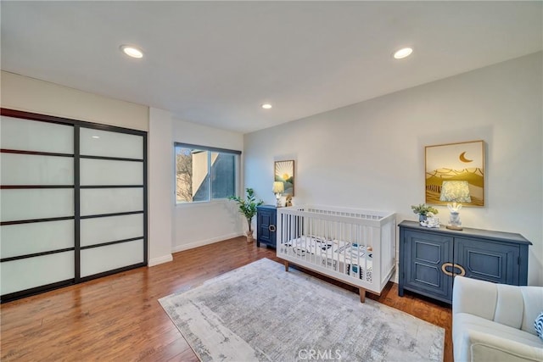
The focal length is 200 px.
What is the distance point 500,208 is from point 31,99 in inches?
209

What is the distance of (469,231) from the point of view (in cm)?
205

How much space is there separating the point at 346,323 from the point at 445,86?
283 cm

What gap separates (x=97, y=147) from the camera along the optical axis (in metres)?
2.80

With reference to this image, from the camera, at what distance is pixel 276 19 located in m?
1.46

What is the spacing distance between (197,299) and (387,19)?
10.4ft

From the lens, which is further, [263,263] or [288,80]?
[263,263]

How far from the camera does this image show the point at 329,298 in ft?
7.56

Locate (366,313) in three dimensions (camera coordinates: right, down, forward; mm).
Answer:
(981, 1360, 2051)

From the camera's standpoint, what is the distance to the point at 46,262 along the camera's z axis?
8.03 ft

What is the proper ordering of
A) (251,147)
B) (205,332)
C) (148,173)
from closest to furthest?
(205,332), (148,173), (251,147)

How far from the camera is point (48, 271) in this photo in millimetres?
2465

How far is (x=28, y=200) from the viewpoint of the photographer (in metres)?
2.34

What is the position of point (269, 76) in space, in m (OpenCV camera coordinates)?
(-0.02, -1.18, 2.26)

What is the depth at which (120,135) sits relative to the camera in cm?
299

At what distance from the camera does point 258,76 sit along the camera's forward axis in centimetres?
226

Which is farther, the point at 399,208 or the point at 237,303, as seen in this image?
the point at 399,208

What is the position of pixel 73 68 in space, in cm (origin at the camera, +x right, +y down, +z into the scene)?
(-209, -119, 211)

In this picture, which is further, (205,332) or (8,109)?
(8,109)

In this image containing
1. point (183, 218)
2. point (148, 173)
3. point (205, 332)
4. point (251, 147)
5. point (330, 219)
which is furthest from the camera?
point (251, 147)

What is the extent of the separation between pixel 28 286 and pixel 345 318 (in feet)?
11.8

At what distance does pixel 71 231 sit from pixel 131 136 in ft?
4.88

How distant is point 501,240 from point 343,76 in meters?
2.20
